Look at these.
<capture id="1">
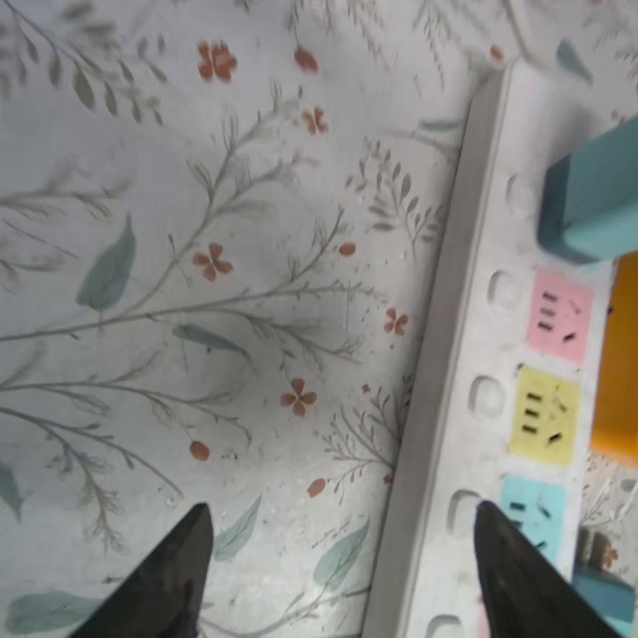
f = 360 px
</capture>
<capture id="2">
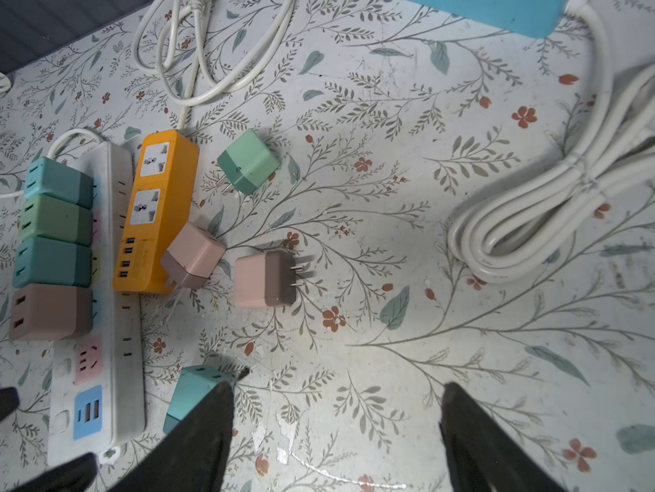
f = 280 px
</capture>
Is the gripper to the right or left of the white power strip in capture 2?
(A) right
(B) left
A
